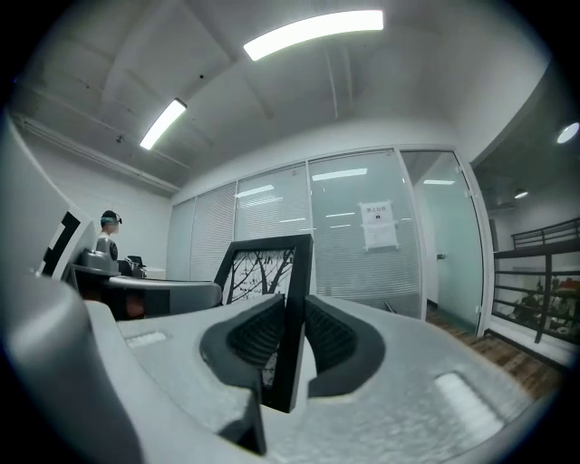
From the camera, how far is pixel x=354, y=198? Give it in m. 1.434
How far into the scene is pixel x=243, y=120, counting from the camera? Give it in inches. 88.1
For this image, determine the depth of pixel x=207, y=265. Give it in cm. 201.9
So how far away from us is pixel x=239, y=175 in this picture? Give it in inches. 83.6
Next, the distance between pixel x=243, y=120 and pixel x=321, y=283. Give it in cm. 315.8
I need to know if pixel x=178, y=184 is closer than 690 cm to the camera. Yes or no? yes
